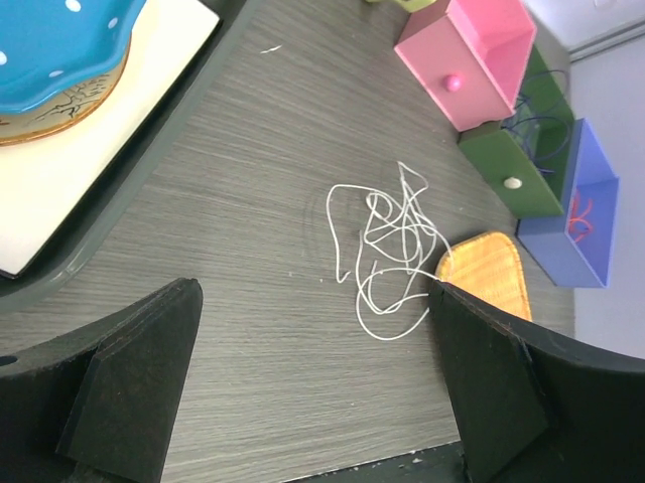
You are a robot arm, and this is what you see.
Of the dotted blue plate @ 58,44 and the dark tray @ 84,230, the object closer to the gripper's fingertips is the dark tray.
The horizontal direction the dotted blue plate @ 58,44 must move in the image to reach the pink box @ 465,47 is right.
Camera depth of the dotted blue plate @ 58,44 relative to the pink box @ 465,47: closer.
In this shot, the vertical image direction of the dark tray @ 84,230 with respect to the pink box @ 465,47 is down.
